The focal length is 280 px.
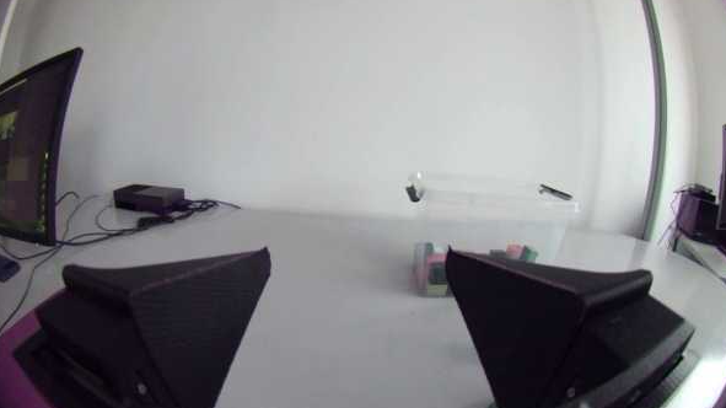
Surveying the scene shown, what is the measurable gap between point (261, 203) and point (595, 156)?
1.234 metres

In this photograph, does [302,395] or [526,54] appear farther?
[526,54]

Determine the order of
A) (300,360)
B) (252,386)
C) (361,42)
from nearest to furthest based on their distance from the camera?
(252,386) < (300,360) < (361,42)

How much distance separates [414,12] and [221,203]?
32.91 inches

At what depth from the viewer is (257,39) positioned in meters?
0.678

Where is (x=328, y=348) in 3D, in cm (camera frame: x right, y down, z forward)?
(-4.0, 17.5, 30.3)

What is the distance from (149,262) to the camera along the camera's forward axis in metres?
0.409

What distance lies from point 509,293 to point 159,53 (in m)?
1.090

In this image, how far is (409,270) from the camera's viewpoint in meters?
0.512

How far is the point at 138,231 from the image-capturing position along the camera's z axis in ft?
1.694

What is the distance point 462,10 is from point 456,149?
1.466 ft

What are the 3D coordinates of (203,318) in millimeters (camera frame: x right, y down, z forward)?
(-44, 33, 64)

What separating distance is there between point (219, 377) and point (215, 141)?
0.835 meters

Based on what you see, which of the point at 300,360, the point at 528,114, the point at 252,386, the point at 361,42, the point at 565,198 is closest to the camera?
the point at 252,386

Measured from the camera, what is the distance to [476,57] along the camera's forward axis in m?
0.710

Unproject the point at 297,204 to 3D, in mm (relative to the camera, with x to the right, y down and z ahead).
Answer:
(-193, 3, 813)

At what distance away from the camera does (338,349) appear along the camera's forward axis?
303 millimetres

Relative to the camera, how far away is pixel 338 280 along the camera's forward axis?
0.464 metres

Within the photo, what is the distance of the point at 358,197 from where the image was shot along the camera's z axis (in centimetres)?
81.2

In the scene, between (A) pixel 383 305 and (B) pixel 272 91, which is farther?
(B) pixel 272 91

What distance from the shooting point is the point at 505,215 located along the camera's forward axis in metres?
0.365

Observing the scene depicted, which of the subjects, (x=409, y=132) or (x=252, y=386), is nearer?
(x=252, y=386)

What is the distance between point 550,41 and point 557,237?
30.41 inches
